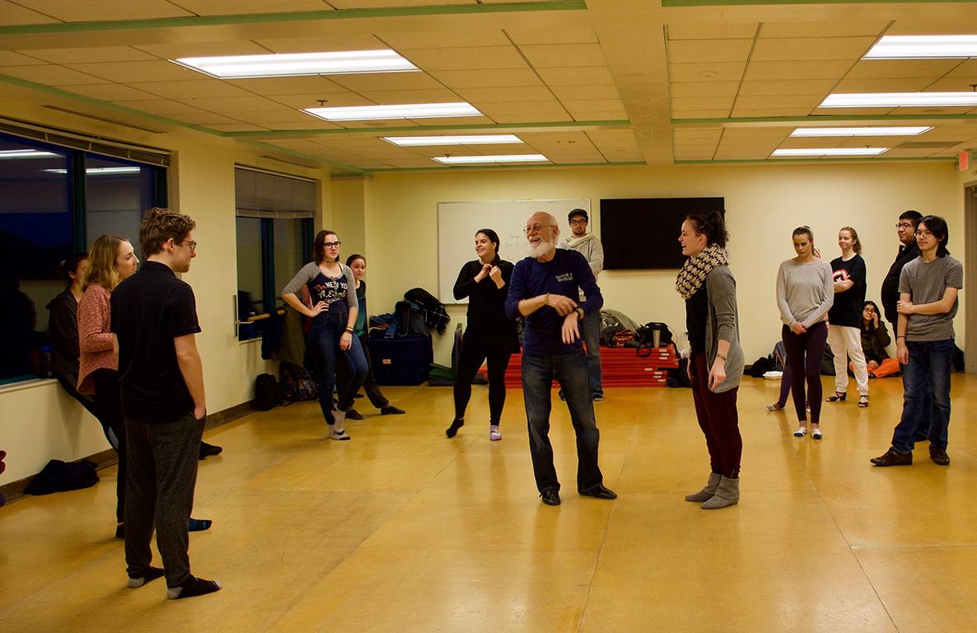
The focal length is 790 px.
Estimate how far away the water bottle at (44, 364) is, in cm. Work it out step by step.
Edge pixels: (45, 345), (45, 378)
True span ≈ 22.6 cm
Span in pixels = 378 − 345 = 33 px
Distance from the camera = focal length × true span / span in pixels = 790 × 22.6 / 33 = 541.0 cm
